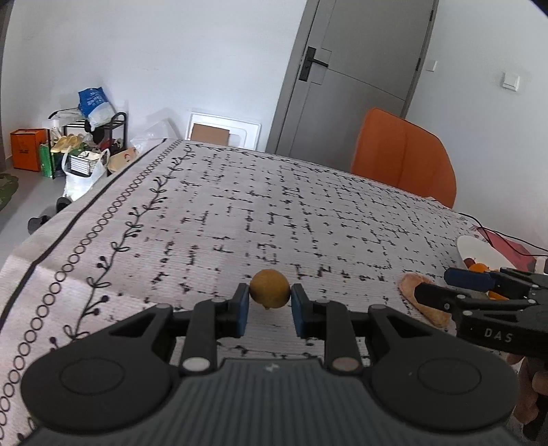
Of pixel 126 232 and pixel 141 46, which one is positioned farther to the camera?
pixel 141 46

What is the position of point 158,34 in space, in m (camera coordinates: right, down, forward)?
(-0.718, -1.230, 1.141)

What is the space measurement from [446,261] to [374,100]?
1531 millimetres

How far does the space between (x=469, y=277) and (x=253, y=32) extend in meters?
1.62

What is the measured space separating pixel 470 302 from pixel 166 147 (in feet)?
1.43

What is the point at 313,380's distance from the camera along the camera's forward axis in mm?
53

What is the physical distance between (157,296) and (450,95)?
163.8 centimetres

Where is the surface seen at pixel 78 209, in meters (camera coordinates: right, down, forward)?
(-0.199, -0.021, 0.205)

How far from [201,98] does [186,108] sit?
12.1 centimetres

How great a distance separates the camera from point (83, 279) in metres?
0.14

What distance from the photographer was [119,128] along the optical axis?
1.41m

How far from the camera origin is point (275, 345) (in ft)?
0.51

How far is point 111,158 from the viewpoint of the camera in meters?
1.30

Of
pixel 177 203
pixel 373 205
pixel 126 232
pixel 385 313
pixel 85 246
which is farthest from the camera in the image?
pixel 373 205

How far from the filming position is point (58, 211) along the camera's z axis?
112.9 cm

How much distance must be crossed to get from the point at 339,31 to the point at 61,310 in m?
1.76

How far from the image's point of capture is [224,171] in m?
0.35

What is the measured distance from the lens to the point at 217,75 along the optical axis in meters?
1.35

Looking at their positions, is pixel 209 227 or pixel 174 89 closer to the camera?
pixel 209 227

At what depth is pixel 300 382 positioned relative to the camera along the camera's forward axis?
5.3cm

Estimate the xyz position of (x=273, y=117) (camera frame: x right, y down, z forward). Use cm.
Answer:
(1.1, -71.3, 152.1)

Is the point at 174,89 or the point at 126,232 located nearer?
the point at 126,232

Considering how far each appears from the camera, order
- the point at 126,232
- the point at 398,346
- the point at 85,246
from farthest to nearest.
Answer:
the point at 126,232 → the point at 85,246 → the point at 398,346
